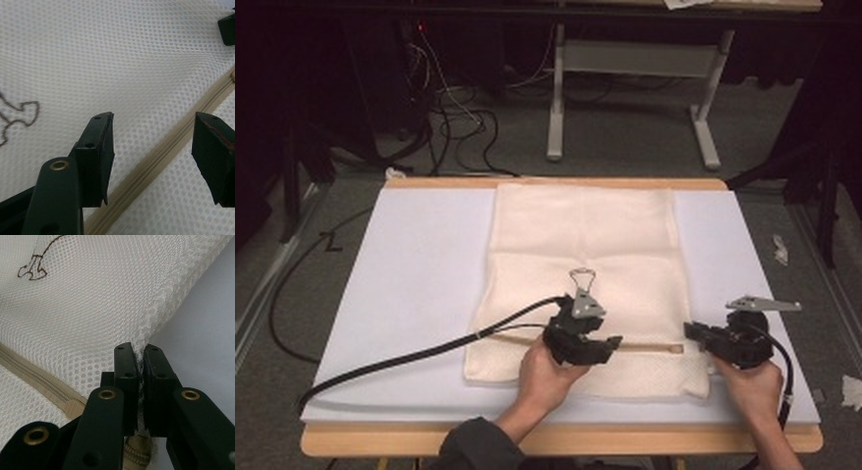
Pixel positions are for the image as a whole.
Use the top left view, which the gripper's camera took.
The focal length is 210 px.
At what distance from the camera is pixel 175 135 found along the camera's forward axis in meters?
0.155

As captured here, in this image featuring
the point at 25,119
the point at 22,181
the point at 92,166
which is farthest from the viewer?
the point at 25,119

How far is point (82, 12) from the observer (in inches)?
7.93

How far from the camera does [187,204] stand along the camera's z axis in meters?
0.121

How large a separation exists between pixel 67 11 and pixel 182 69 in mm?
119

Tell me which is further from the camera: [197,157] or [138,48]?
[138,48]

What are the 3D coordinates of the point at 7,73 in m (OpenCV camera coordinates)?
(-0.085, -0.034, 0.171)

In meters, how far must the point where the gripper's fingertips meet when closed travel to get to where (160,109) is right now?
0.054

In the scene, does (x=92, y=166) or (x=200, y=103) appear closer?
(x=92, y=166)

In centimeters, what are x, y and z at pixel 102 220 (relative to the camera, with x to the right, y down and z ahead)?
(-0.8, 5.3, 10.9)

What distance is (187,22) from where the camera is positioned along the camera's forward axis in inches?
7.88

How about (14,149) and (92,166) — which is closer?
(92,166)

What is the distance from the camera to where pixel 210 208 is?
0.396ft

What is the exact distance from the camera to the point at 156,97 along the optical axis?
0.170 metres

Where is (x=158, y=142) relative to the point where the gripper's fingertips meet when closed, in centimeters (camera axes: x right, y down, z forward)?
(1.1, 1.0, 3.9)

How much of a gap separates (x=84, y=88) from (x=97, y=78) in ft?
0.048

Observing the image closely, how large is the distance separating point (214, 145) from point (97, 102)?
11.2 cm

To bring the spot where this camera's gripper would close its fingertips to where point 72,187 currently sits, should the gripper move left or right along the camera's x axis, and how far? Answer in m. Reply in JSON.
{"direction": "left", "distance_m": 0.031}

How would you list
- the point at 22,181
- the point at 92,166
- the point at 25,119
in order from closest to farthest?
the point at 92,166 < the point at 22,181 < the point at 25,119

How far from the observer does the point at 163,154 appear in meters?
0.145

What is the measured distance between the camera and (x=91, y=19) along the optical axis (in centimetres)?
20.2

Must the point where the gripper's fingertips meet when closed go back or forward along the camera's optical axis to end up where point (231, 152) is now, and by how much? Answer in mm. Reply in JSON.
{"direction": "back", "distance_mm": 44}

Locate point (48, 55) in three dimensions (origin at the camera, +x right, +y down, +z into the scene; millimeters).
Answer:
(-60, -54, 189)

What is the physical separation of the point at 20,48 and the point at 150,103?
0.119m

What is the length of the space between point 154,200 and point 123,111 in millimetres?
68

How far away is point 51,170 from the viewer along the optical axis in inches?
2.72
